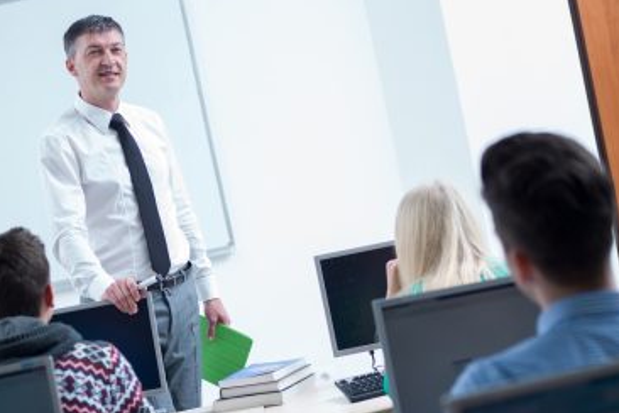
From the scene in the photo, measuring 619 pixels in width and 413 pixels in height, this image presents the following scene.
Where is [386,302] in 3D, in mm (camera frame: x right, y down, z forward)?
(164, 204, 2585)

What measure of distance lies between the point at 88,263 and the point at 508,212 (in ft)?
7.87

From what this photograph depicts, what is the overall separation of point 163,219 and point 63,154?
420 millimetres

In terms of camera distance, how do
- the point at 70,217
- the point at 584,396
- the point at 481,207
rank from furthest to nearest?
the point at 481,207, the point at 70,217, the point at 584,396

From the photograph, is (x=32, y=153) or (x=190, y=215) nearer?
(x=190, y=215)

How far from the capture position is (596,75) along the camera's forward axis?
15.6 ft

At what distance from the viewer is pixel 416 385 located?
2613 mm

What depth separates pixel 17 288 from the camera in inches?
120

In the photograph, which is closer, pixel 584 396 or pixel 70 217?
pixel 584 396

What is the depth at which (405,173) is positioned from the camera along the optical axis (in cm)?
565

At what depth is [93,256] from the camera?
4.07 metres

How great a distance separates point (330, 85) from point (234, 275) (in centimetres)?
99

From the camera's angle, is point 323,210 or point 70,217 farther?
point 323,210

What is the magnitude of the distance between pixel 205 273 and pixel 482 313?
1.97m

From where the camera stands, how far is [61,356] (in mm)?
3045

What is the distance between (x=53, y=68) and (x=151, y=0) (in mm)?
543

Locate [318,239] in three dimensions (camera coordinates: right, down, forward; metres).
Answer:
(0.04, 0.15, 5.67)

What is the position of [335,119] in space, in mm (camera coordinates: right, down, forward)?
(122, -407, 5694)

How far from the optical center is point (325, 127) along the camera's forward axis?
18.7 feet

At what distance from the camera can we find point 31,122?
5465 millimetres

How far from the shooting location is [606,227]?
1.85 metres

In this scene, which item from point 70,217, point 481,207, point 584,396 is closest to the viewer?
point 584,396

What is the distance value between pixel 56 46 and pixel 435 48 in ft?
5.71
